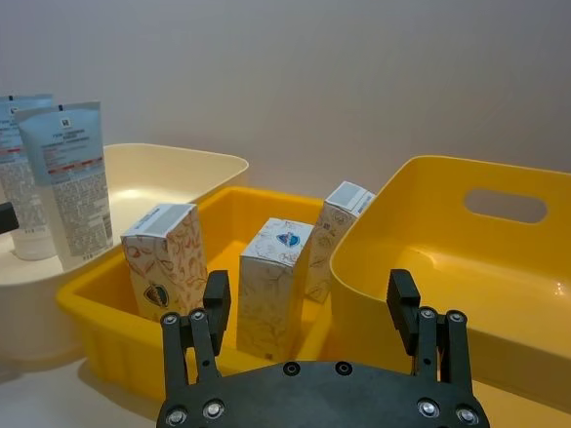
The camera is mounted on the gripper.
Depth comparison of the point at (435, 337) and the point at (343, 325): the farther is the point at (343, 325).
From the look of it, the point at (533, 17) is fifteen inches from the camera.
The actual distance between the point at (533, 17) and the point at (507, 240) is close to nine inches.
Taking depth into account, the point at (343, 325) and the point at (192, 232) are six inches apart.
The camera depth at the point at (507, 240) is seventeen inches.
In this image, the depth of the point at (469, 186) is roughly seventeen inches.
From the point at (435, 337) to the point at (469, 186) it is thirteen inches.
Between the point at (413, 180) and the point at (192, 232), the one that lies farther from the camera is the point at (413, 180).
